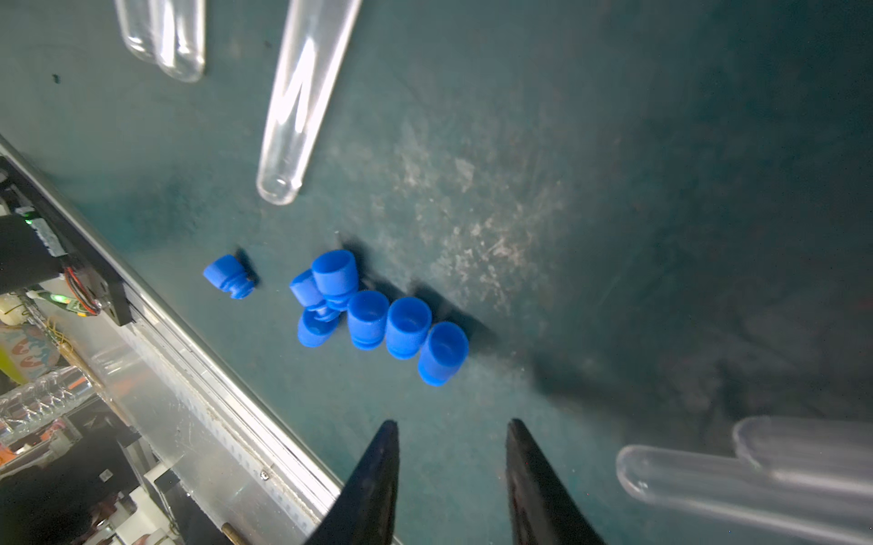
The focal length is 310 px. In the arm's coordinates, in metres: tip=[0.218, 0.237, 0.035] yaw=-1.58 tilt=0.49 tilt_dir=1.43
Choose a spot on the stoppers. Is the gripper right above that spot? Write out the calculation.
Stoppers: at (368, 320)
Spot straight below the gripper: (481, 381)
Offset right in the image ≈ -0.039 m
Offset up in the image ≈ 0.023 m
Image right, in the arm's axes = (cos(yaw), sin(yaw)) = (cos(-1.58), sin(-1.58)) = (-0.009, -1.000)
Image up, in the arm's axes = (-sin(yaw), cos(yaw)) = (1.000, -0.009)
Move = offset right × image right + offset up × image up = -0.039 × (-0.009, -1.000) + 0.023 × (1.000, -0.009) = (0.023, 0.039) m
Target = tip + move = (0.218, 0.237) + (0.023, 0.039) = (0.241, 0.276) m
Length of the move = √(0.023² + 0.039²) = 0.045 m
Lined up (within 0.02 m)? 0.045 ≥ 0.02, so no
